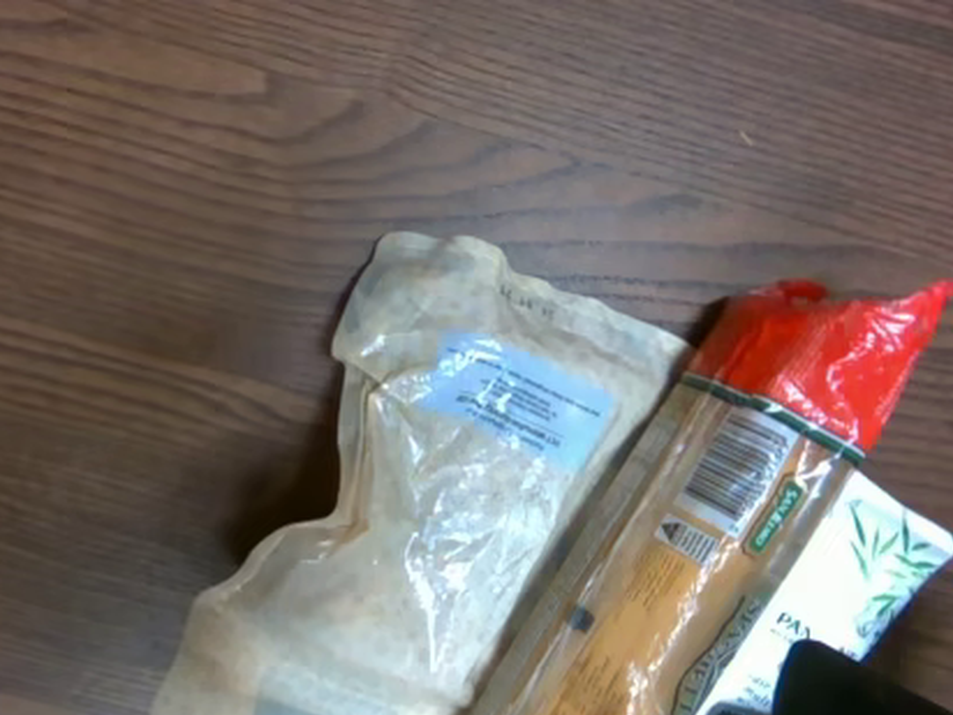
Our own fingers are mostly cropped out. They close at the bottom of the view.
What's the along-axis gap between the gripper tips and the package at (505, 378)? 7.4 inches in the pointing direction.
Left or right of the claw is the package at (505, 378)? right
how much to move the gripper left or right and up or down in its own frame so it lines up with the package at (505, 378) The gripper should go 2.1 inches to the right and 1.5 inches down.
